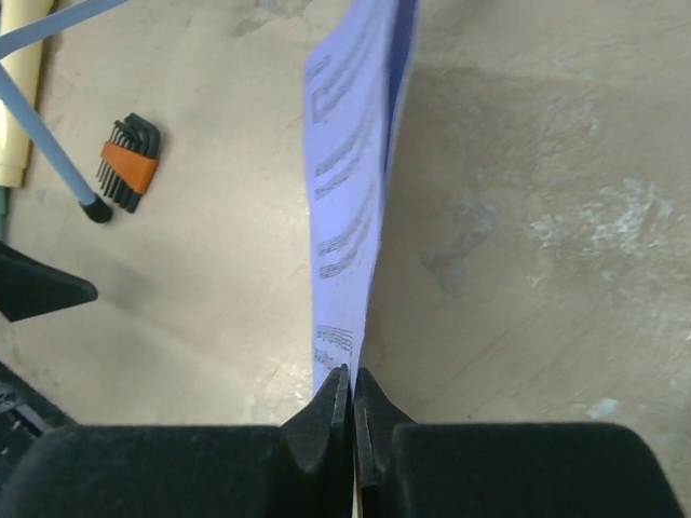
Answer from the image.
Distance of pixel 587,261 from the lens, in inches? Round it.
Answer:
10 inches
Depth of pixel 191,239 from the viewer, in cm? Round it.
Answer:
38 centimetres
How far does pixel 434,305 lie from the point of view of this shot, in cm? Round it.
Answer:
28 centimetres
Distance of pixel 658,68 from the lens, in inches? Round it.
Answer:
9 inches
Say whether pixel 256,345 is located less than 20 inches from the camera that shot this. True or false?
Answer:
true
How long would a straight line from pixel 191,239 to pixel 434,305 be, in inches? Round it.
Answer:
8 inches
